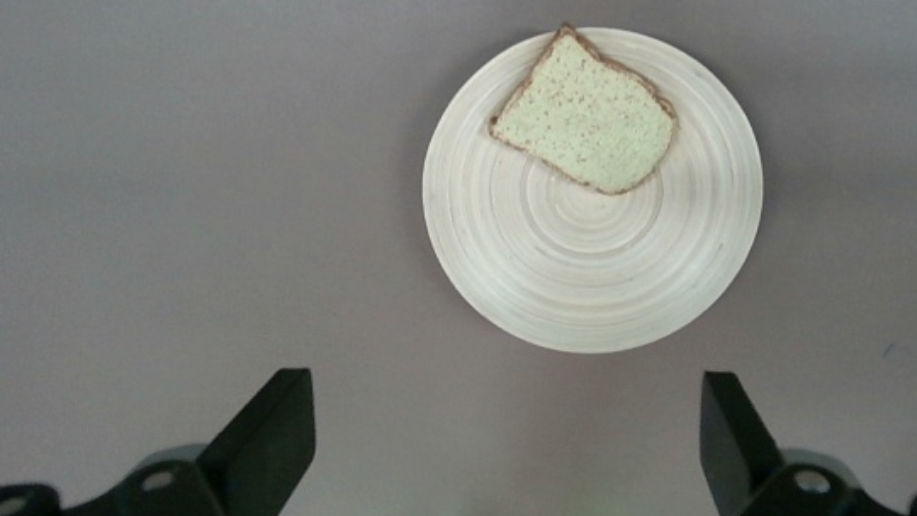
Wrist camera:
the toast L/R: right
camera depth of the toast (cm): 56.4
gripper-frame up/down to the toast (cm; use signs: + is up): 6.9
